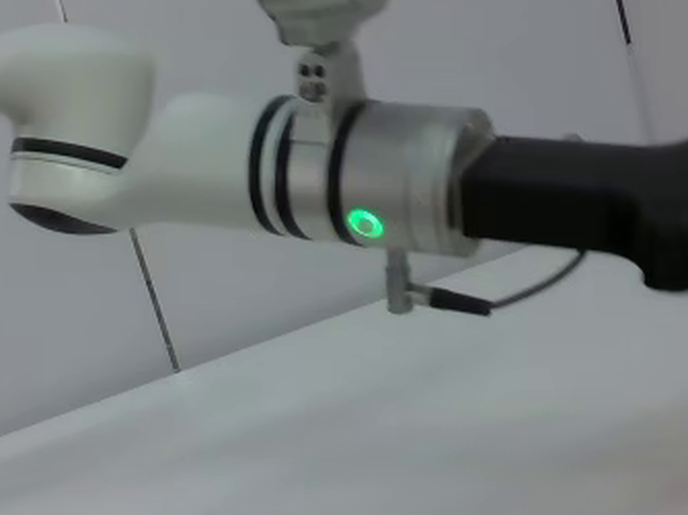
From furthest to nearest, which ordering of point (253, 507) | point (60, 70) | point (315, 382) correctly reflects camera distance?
point (315, 382), point (253, 507), point (60, 70)

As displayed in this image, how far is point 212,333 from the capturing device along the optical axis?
94.2cm

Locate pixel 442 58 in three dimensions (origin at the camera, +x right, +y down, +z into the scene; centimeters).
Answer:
(7.4, -14.9, 93.4)

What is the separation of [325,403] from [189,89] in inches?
10.49

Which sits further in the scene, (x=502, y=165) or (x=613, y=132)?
(x=613, y=132)

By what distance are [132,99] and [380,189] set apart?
0.490 feet

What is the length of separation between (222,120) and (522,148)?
5.10 inches

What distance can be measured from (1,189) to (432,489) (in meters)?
0.41

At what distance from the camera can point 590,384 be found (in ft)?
2.26

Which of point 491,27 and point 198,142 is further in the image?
point 491,27

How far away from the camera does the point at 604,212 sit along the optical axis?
0.46 meters

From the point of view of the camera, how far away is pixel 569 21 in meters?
0.95

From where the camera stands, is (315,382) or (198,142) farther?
(315,382)

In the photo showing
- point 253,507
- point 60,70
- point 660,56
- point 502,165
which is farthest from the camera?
point 660,56

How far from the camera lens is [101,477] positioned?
0.74 metres

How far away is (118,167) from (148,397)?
1.105 feet

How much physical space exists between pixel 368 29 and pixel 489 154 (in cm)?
44.7

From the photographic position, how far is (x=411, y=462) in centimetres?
64.9

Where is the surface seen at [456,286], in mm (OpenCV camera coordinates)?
(84, 21, 934)

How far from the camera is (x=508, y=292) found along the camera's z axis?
0.89m

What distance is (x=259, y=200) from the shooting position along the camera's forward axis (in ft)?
1.70

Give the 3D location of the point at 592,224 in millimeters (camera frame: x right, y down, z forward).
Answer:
(91, -12, 464)

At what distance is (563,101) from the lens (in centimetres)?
96.3
